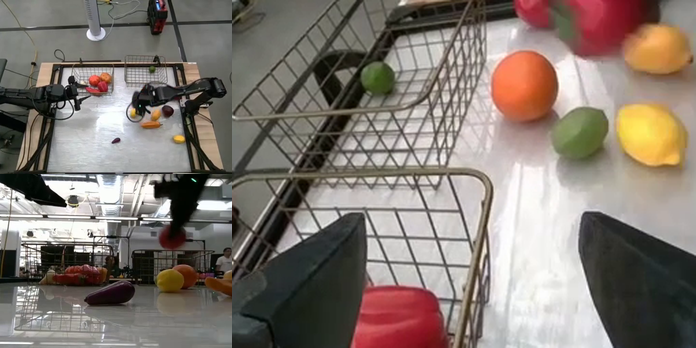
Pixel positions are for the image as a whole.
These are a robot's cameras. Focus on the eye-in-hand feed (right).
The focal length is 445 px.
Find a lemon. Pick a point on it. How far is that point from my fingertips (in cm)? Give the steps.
Where the fingertips would meet: pixel (473, 235), depth ≈ 11.0 cm
Lemon: pixel (651, 134), depth ≈ 38.0 cm
Ahead = object depth - fingertip depth = 38.0 - 11.0 = 27.0 cm
Right of the fingertips ≈ 17.9 cm
Down from the fingertips ≈ -3.9 cm
Straight-line distance = sqrt(ahead^2 + right^2 + down^2) = sqrt(27.0^2 + 17.9^2 + (-3.9)^2) = 32.6 cm
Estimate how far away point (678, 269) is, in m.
0.074
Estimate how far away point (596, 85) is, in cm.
50.8
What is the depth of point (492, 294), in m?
0.356
